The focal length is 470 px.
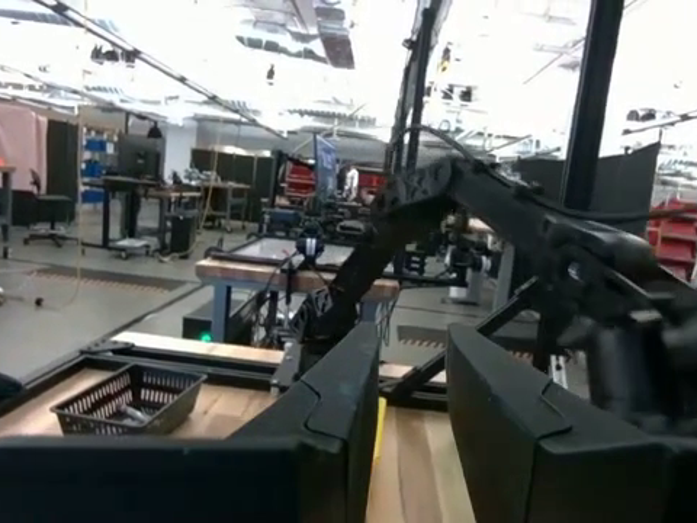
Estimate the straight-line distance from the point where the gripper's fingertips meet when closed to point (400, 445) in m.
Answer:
0.563

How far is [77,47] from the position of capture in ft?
16.606

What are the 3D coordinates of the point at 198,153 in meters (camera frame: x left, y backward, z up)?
(1.763, -5.634, 1.273)

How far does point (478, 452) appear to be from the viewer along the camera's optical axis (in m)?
0.078

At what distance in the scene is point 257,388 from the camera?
2.457 feet

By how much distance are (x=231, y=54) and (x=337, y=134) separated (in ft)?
4.770

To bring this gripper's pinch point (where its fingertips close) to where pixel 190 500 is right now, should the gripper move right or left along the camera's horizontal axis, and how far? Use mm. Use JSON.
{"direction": "left", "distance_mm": 28}

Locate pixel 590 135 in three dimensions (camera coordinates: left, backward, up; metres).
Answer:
(-0.345, -0.651, 0.179)

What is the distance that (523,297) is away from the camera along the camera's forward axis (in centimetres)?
69.6

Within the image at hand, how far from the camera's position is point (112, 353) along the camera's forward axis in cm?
79.4

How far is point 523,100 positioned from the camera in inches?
187.31

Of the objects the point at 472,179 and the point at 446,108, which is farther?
the point at 446,108

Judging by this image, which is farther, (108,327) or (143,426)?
(108,327)

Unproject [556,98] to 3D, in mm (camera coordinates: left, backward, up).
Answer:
(-2095, -4605, 1641)

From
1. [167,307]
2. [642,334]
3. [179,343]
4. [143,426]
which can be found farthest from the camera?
[167,307]

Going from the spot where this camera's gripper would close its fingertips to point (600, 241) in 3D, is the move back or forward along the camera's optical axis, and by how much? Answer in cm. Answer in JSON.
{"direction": "forward", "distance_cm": 20.8}

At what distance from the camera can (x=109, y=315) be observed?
149.05 inches

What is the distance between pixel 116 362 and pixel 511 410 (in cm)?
81.6

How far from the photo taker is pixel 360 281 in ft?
2.157

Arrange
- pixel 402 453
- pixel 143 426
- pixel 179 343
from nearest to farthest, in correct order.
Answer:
pixel 143 426 → pixel 402 453 → pixel 179 343

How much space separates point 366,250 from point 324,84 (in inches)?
199.18

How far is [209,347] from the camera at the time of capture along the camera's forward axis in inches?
35.10

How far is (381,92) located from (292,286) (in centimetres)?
406.9

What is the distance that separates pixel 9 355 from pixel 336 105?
3.858 m

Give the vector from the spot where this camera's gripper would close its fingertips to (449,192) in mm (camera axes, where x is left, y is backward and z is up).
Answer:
(-87, -367, 90)

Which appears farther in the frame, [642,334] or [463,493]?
[463,493]

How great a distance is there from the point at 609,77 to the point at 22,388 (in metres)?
0.903
